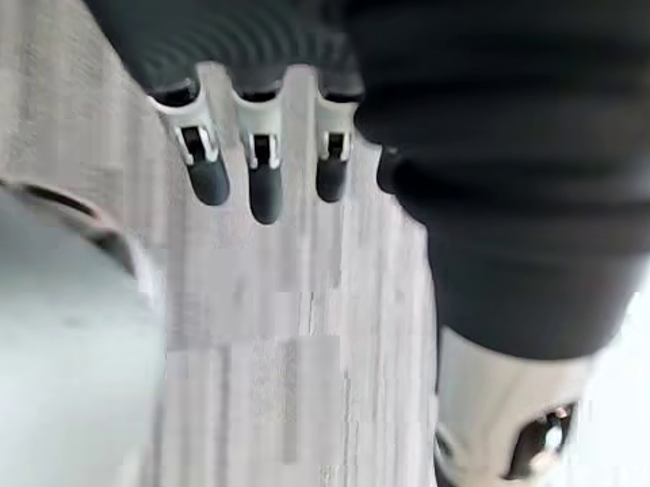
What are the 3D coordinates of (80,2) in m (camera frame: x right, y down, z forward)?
(-0.296, -0.290, 0.521)

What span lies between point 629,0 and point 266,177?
0.488ft

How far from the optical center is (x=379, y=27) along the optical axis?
0.190ft

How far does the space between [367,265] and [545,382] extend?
723 mm

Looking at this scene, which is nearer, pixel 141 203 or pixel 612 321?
pixel 612 321

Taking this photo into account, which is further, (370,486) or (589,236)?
(370,486)

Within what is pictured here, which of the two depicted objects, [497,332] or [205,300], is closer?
[497,332]

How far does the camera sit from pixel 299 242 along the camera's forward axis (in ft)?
2.317

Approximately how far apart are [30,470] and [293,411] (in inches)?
24.83

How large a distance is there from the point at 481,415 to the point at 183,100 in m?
0.126

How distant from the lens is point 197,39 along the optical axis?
86 mm

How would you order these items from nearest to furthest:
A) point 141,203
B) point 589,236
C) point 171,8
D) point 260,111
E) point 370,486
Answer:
point 589,236, point 171,8, point 260,111, point 141,203, point 370,486

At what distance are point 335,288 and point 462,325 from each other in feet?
2.223

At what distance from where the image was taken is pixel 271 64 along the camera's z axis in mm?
91

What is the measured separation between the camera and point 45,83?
493 mm

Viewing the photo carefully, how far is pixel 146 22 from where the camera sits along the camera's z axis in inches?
3.22

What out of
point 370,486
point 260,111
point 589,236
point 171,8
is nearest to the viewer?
point 589,236

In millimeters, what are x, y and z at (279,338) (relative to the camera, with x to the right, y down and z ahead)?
(-76, 160, 678)

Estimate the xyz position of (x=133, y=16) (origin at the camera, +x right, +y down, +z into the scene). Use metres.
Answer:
(-0.036, -0.042, 0.080)

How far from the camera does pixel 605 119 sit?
0.051 metres

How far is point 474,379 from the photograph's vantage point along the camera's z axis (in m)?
0.075

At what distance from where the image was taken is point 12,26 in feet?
1.573

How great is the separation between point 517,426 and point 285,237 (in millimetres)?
623
